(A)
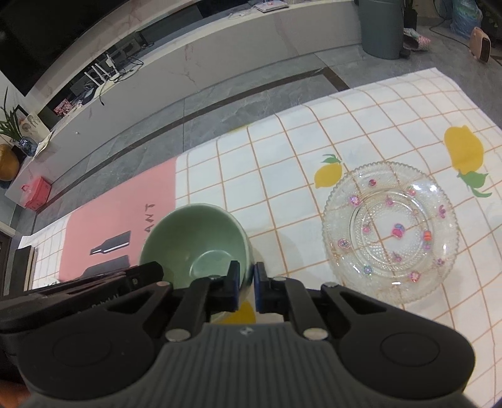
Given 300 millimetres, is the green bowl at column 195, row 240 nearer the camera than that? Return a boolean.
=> True
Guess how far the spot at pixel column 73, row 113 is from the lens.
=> 1166 millimetres
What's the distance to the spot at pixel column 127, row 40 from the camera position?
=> 1018 millimetres
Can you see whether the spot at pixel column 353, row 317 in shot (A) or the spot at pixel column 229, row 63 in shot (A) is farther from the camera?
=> The spot at pixel column 229, row 63 in shot (A)
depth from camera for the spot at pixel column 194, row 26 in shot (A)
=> 1109 millimetres
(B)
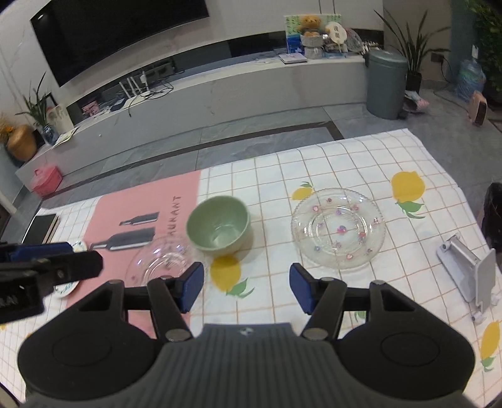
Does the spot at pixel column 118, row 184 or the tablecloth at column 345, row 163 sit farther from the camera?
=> The spot at pixel column 118, row 184
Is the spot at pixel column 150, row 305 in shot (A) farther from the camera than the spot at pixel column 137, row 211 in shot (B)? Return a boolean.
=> False
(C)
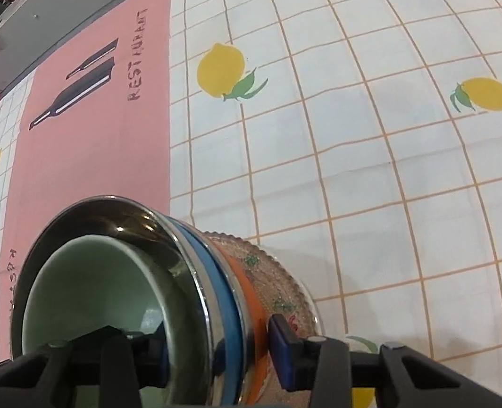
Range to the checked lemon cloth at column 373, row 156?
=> 228 millimetres
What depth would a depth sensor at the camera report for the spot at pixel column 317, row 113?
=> 256 millimetres
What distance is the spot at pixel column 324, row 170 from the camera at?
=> 239 millimetres
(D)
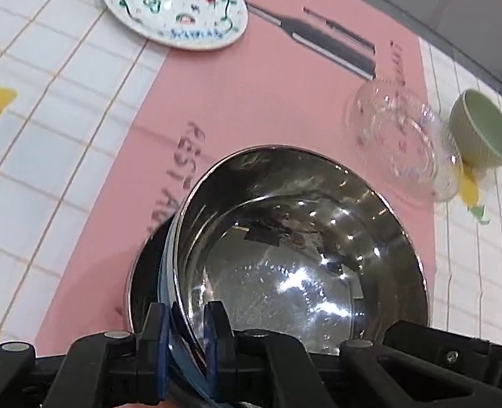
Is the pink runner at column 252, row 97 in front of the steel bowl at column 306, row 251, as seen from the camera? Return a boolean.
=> False
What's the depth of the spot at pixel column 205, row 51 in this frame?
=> 423 millimetres
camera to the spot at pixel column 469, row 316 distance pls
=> 421 millimetres
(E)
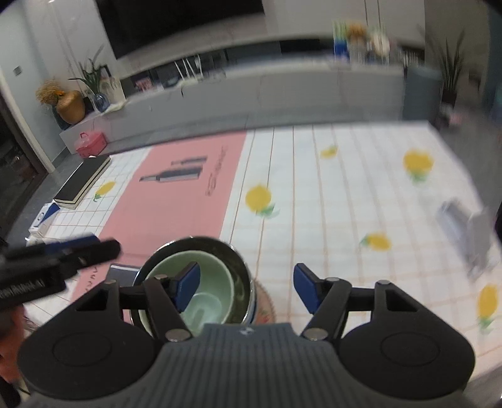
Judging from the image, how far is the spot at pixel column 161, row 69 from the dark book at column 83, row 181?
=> 1474 millimetres
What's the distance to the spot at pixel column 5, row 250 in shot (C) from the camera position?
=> 388 millimetres
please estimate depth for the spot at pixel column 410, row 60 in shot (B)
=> 1101 millimetres
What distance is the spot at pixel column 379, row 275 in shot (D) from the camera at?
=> 223 millimetres
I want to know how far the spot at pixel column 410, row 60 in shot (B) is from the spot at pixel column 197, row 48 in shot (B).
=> 1519 millimetres
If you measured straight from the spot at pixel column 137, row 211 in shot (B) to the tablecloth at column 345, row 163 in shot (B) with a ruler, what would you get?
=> 456 millimetres
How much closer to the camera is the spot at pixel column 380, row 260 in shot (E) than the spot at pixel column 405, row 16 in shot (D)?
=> 1298 millimetres
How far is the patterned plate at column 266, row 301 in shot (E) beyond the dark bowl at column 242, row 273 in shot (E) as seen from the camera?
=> 63 millimetres
